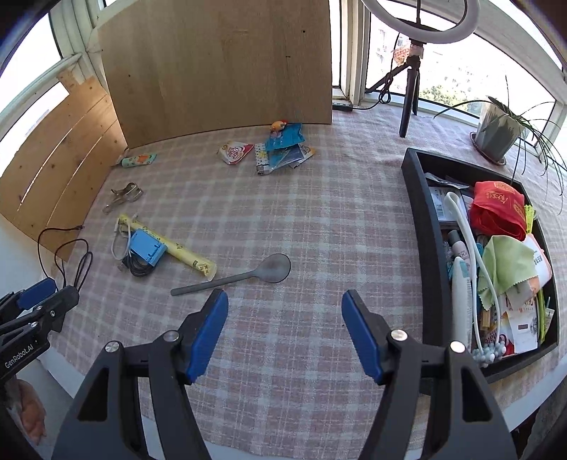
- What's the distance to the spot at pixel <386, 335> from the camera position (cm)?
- 7.1 cm
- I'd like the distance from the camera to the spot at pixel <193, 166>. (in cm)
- 38.3 cm
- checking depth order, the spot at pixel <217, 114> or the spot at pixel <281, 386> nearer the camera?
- the spot at pixel <281, 386>
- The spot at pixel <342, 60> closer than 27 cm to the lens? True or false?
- false
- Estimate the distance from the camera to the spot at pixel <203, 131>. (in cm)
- 44.6 cm
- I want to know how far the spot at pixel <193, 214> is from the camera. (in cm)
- 32.1 cm
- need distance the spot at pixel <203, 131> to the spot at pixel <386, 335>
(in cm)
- 52.2 cm
